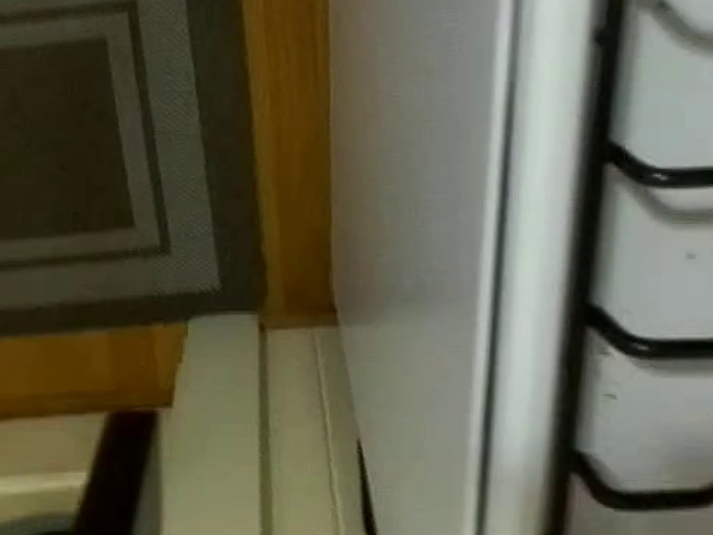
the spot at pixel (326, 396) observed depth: 1.2 meters
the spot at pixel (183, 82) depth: 1.2 meters
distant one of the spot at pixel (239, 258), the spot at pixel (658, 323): the spot at pixel (239, 258)
